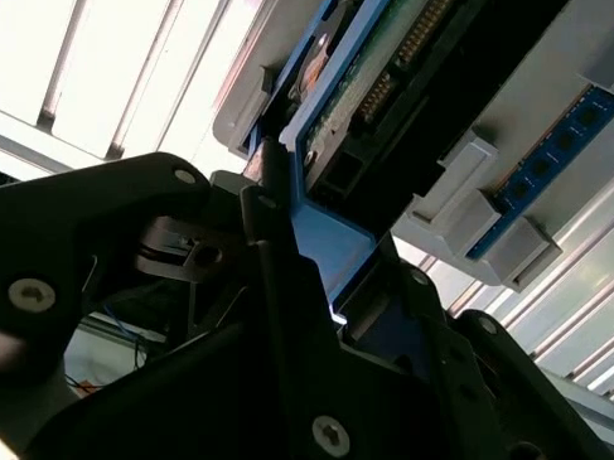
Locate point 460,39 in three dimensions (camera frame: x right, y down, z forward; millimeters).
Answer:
(31, -39, 104)

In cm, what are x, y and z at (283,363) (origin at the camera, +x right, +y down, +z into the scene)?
(-0.3, 1.9, 7.1)

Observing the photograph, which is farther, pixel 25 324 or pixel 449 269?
pixel 449 269

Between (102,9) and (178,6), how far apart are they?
0.037 meters

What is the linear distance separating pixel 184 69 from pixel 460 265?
199mm

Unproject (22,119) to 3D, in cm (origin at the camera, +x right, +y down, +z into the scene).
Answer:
(-15.5, -6.1, 26.1)

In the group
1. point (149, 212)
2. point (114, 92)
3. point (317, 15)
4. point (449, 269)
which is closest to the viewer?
point (149, 212)

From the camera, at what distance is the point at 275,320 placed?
0.078 meters

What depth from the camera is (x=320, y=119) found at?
0.471 ft

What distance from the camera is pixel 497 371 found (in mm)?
108

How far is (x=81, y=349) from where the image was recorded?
1269mm

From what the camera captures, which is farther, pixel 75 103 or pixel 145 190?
pixel 75 103

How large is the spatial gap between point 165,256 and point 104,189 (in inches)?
0.80

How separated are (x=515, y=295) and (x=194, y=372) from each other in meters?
0.308

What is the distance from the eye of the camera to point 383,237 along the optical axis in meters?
0.129

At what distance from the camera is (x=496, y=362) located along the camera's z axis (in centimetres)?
10.9

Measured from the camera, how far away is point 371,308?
0.408 ft

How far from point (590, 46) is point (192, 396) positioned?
261mm

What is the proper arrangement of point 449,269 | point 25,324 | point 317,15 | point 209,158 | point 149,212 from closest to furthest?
point 25,324 → point 149,212 → point 317,15 → point 209,158 → point 449,269

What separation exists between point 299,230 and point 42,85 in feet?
0.664

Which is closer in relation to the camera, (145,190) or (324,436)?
(324,436)

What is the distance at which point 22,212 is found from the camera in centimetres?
7.7

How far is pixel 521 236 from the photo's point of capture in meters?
0.295
